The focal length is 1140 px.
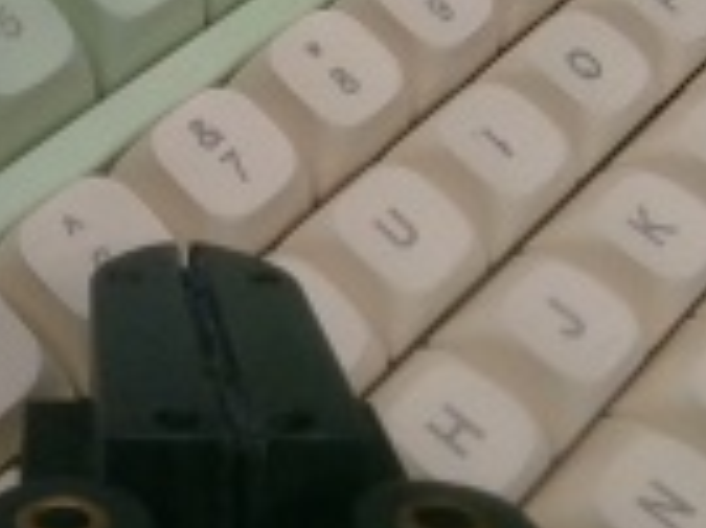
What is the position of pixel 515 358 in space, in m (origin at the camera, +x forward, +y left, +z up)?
(0.126, -0.016, -0.010)

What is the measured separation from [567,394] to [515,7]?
55 millimetres

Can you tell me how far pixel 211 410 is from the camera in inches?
3.06

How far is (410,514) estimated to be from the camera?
2.86 inches

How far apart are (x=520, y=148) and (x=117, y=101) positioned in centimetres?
4.7

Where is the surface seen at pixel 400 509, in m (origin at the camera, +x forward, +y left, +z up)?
(0.073, -0.003, -0.015)

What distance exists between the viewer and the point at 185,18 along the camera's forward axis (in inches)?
5.42

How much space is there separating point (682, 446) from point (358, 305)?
35 millimetres

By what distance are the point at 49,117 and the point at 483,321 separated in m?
0.053

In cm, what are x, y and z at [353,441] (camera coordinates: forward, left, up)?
(7.6, 0.0, -1.2)

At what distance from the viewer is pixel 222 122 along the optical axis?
0.126 m

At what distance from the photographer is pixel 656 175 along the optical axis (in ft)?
0.479

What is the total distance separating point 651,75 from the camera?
15.6 cm

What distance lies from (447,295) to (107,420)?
0.202ft

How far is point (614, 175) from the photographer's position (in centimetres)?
14.7

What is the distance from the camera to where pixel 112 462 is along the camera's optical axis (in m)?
0.074

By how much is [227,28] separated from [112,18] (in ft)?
0.059

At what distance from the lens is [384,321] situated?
124mm
